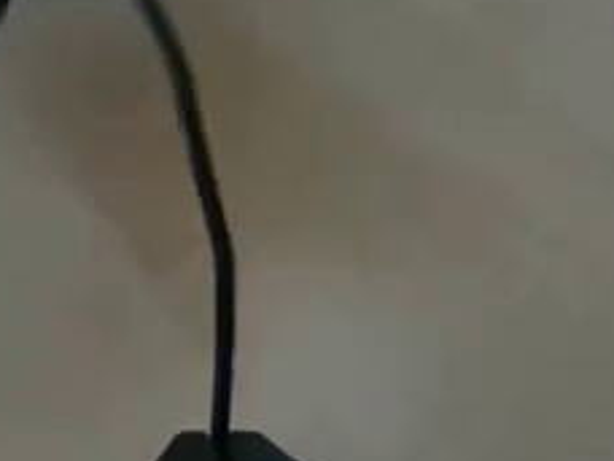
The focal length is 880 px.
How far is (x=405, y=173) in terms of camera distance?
13.8 centimetres

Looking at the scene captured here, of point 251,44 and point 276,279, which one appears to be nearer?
point 276,279

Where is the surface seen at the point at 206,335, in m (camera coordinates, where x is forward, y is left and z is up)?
(0.142, 0.017, -0.017)

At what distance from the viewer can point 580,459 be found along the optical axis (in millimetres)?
111

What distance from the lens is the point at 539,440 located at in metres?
0.113

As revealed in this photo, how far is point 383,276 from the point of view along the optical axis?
133mm

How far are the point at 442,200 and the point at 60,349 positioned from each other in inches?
2.84

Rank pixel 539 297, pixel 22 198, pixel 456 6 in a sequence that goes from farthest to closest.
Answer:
pixel 22 198
pixel 456 6
pixel 539 297

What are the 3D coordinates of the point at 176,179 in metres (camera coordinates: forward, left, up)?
(0.159, 0.024, 0.009)

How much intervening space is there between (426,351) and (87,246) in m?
0.070

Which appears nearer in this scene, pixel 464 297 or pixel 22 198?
pixel 464 297

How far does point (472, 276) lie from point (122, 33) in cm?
9.5

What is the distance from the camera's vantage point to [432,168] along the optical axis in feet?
0.448

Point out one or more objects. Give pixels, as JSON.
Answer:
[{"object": "thin black cord", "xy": [224, 292]}]

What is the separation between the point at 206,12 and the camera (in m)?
0.173

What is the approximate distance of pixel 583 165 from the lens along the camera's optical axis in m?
0.127

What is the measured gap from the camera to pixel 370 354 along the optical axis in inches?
5.04
